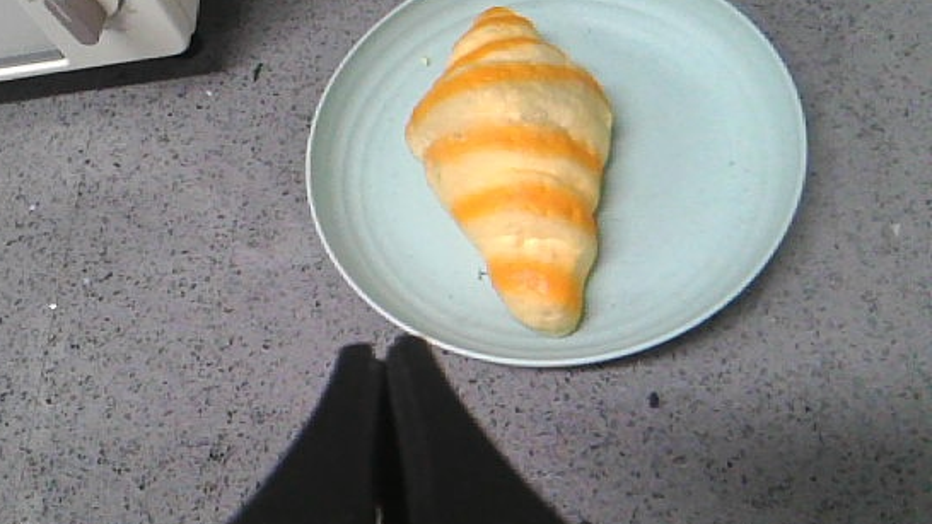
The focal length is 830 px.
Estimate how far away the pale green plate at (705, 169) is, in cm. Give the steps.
Real size ≈ 19.7 cm
Edges: (308, 159), (804, 159)
Size in pixels = 804 − 308 = 496 px
Depth = focal length × real size ÷ size in pixels = 830 × 19.7 ÷ 496 = 33.0 cm
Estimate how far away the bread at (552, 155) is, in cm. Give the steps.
Real size ≈ 7.6 cm
Edges: (454, 217), (612, 118)
Size in pixels = √((612 − 454)² + (217 − 118)²) = 186 px
Depth = focal length × real size ÷ size in pixels = 830 × 7.6 ÷ 186 = 33.9 cm
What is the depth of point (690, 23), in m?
0.37
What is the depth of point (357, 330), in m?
0.34
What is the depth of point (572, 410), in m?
0.31
